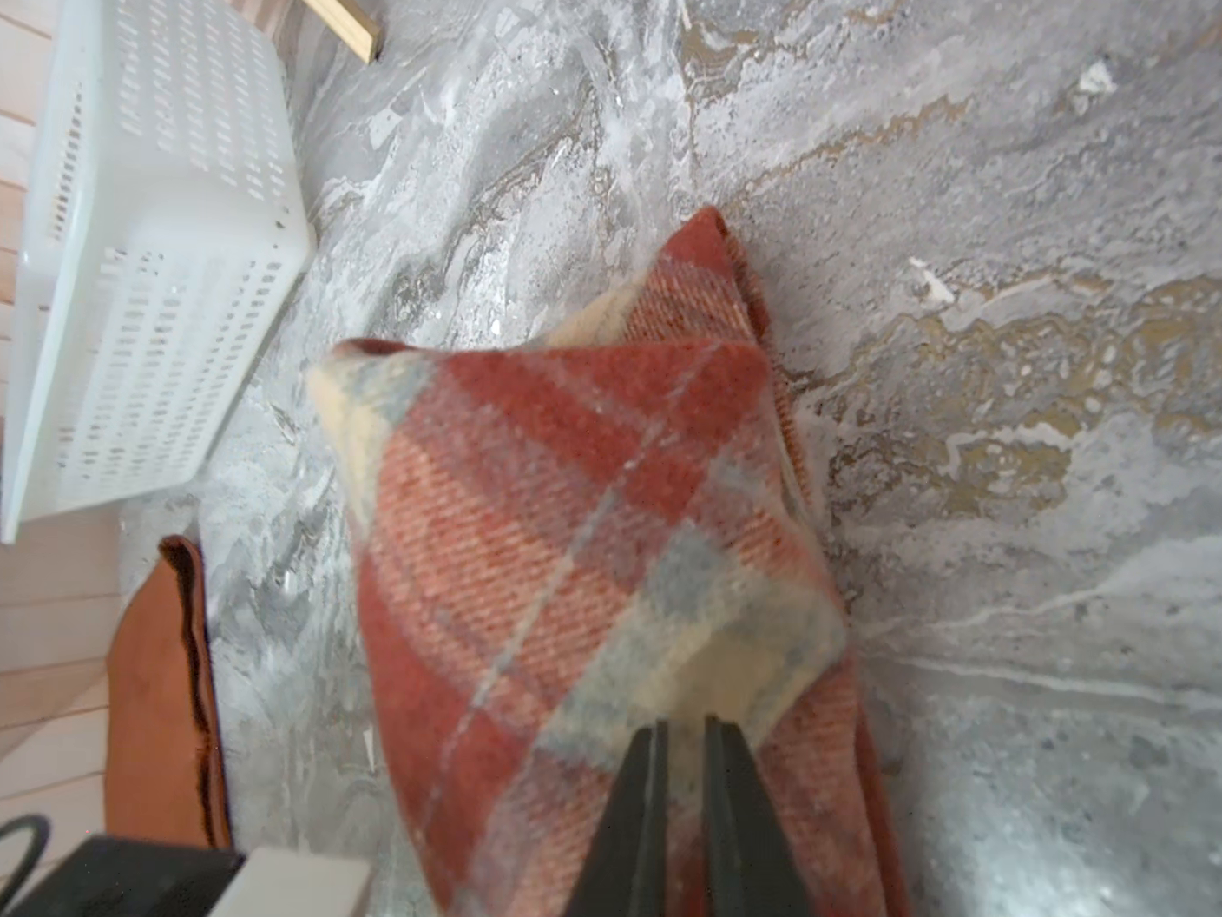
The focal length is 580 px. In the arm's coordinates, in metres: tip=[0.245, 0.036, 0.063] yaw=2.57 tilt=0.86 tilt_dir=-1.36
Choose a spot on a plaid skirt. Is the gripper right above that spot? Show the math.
Plaid skirt: pixel (594, 526)
Where the gripper would land: (701, 761)
Offset right in the image ≈ -0.021 m
Offset up in the image ≈ 0.034 m
Image right, in the arm's axes = (cos(yaw), sin(yaw)) = (cos(2.57), sin(2.57)) = (-0.841, 0.541)
Image up, in the arm's axes = (-sin(yaw), cos(yaw)) = (-0.541, -0.841)
Move = offset right × image right + offset up × image up = -0.021 × (-0.841, 0.541) + 0.034 × (-0.541, -0.841) = (-0.001, -0.040) m
New position = tip + move = (0.245, 0.036) + (-0.001, -0.040) = (0.244, -0.004) m
Length of the move = √((-0.001)² + (-0.040)²) = 0.040 m
Lined up (within 0.02 m)? 0.040 ≥ 0.02, so no
